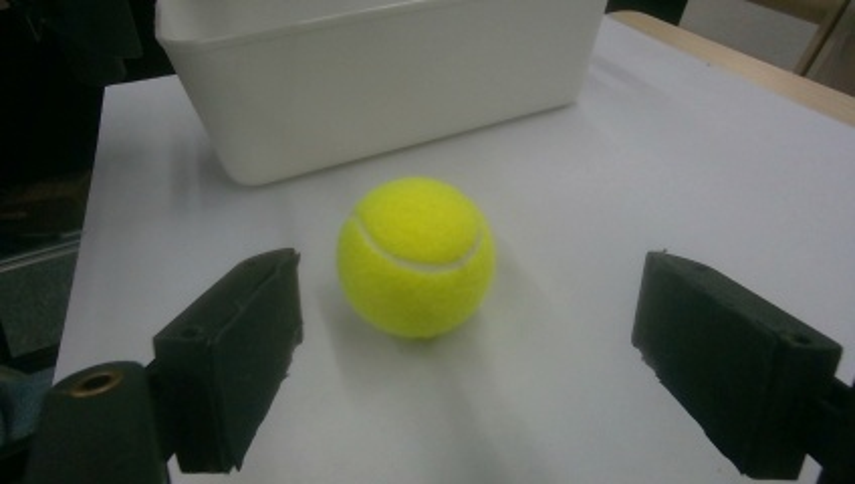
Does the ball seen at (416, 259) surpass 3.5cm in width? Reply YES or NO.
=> YES
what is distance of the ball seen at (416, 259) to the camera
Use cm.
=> That's 15.7cm.
